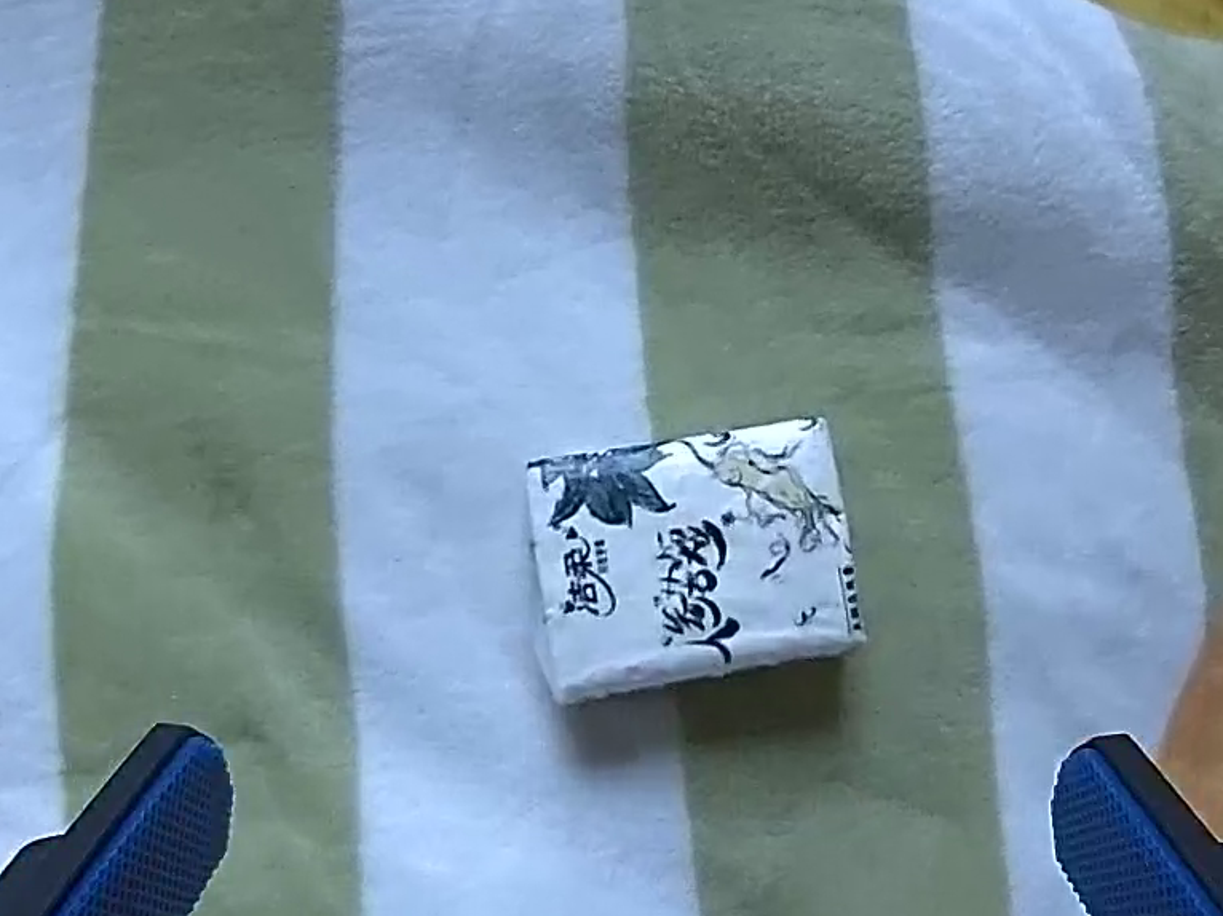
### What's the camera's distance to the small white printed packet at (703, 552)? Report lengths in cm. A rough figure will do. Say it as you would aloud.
twenty centimetres

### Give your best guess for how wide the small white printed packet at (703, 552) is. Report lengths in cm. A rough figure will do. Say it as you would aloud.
seven centimetres

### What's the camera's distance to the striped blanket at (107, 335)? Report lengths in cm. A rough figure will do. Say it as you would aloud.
twenty-one centimetres

